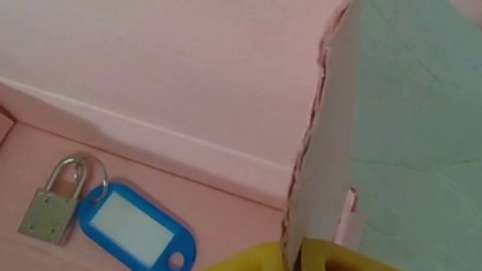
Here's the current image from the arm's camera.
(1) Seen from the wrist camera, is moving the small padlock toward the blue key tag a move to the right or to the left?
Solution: Right
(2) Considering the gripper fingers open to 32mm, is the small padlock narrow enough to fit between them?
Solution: Yes
